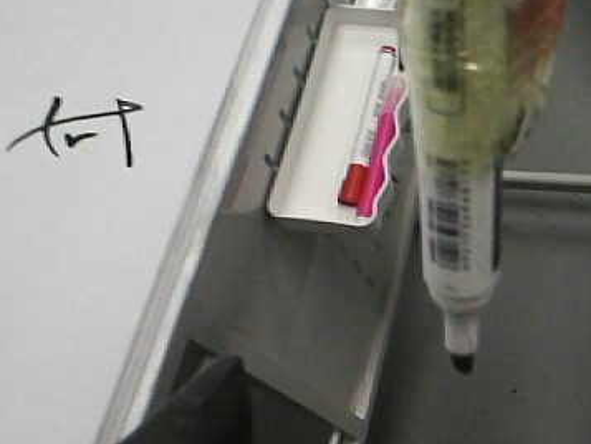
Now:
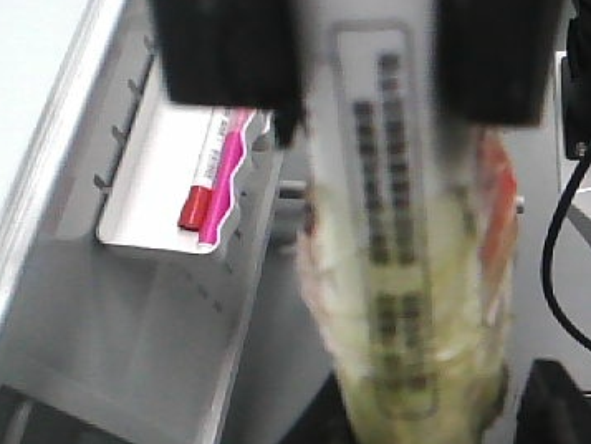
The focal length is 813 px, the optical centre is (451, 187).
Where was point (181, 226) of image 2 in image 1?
[340, 201]
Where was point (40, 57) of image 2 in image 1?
[220, 43]
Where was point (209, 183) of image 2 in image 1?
[365, 161]
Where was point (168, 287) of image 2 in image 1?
[326, 261]
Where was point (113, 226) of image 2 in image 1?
[281, 200]
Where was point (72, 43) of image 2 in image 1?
[246, 30]
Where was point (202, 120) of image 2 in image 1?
[359, 102]
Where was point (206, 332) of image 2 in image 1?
[359, 305]
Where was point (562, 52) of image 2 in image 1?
out of view
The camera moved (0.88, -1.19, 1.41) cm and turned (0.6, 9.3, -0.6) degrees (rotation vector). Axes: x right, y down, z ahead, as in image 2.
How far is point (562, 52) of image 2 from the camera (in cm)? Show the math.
Match in image 1: out of view, so can't triangulate
Estimated depth ≈ 57.1 cm
